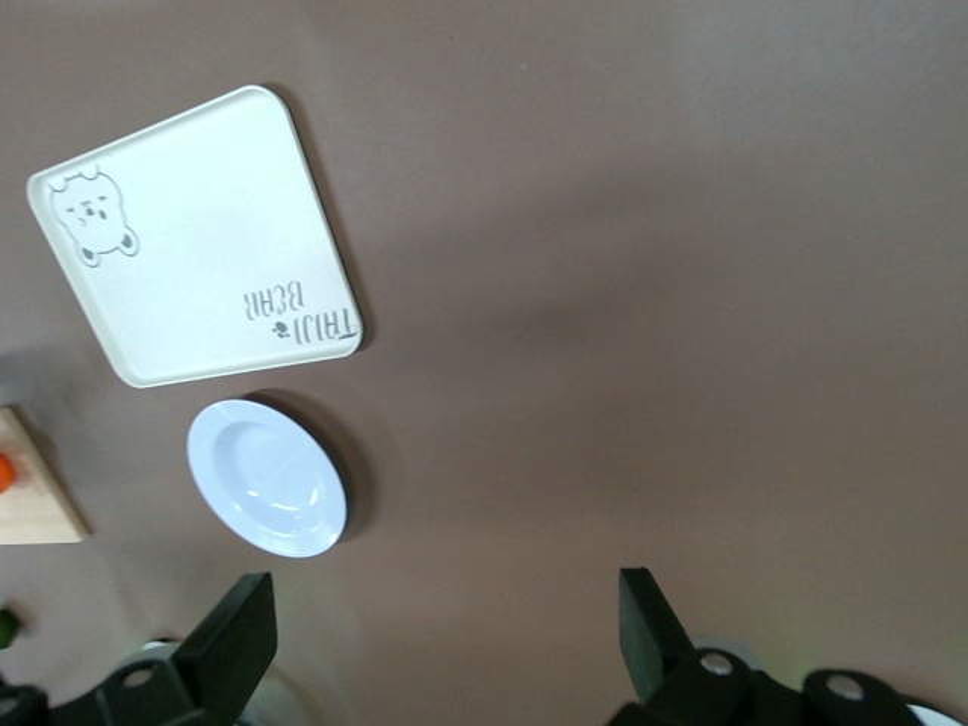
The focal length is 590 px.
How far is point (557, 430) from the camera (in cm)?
56.9
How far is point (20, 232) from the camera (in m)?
0.71
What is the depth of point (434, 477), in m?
0.65
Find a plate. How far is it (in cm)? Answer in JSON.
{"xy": [266, 477], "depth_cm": 72.2}
